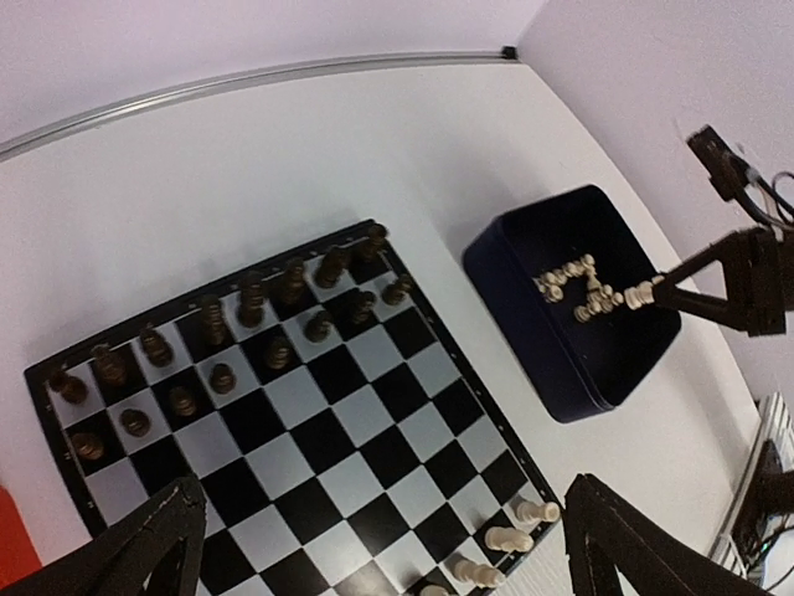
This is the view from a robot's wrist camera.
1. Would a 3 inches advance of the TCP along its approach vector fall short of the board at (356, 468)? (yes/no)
yes
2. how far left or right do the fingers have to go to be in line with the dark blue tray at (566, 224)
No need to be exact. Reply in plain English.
Just about 8 inches to the right.
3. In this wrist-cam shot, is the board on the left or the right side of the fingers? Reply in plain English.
From what I can see, left.
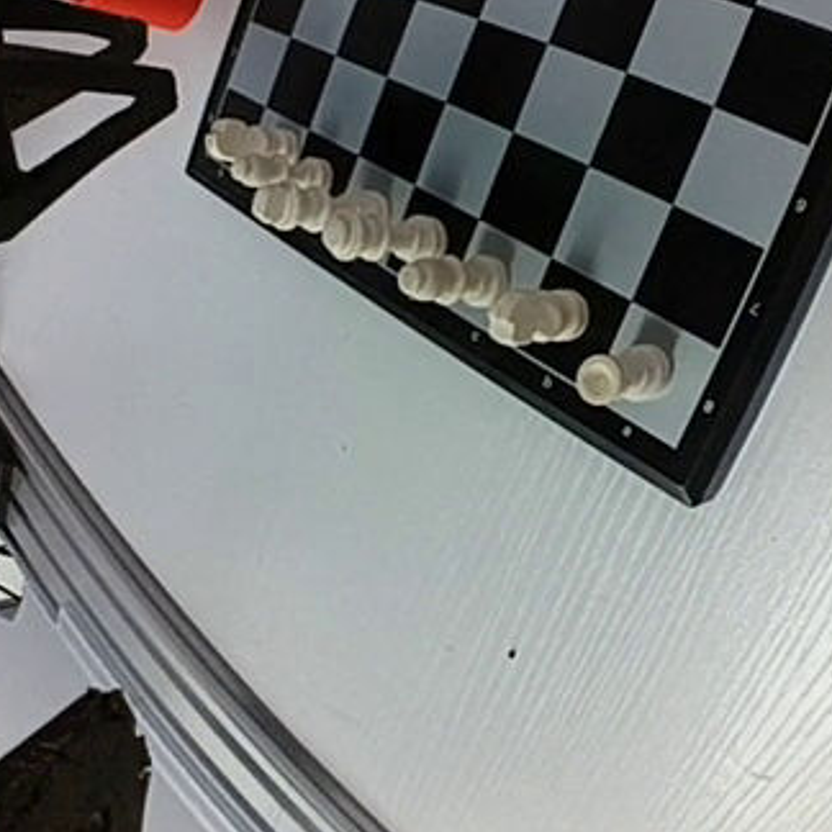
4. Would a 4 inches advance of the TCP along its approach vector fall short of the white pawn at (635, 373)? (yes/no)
yes
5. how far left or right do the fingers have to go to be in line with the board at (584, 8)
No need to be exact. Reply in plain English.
Just about 1 inch to the right.
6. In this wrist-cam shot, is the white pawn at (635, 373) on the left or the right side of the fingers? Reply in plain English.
From what I can see, right.
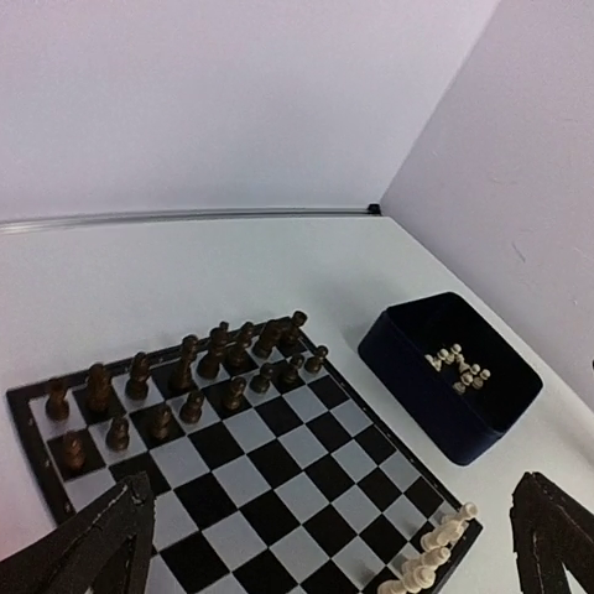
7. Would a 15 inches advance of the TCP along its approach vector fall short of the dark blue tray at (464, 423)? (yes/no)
no
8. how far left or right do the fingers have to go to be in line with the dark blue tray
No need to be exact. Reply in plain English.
Just about 5 inches to the right.
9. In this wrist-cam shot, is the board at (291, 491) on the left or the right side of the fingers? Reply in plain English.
From what I can see, left.
